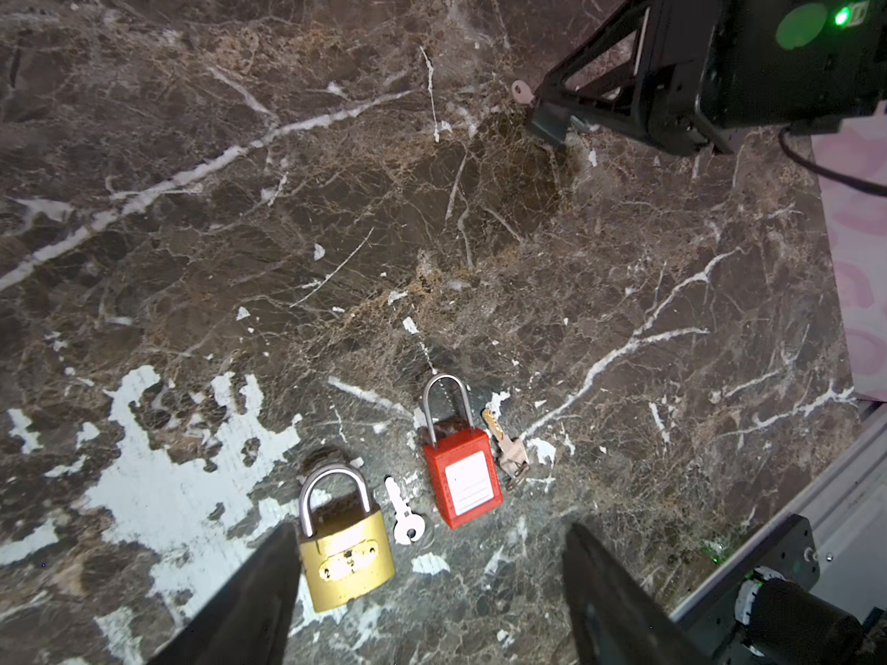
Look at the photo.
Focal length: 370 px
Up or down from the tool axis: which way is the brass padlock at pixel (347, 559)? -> Down
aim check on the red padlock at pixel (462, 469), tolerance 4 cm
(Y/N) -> N
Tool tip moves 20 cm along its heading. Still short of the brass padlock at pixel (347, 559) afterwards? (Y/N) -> N
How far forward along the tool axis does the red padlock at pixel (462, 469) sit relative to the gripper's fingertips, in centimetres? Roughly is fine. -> 11 cm
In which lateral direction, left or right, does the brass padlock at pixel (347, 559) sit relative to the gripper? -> Left
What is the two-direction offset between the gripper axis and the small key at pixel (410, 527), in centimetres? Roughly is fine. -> Left: 1 cm, down: 12 cm
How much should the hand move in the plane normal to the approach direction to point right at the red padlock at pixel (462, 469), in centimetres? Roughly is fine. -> Right: 2 cm, down: 8 cm
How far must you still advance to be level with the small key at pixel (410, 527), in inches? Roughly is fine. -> 4 in
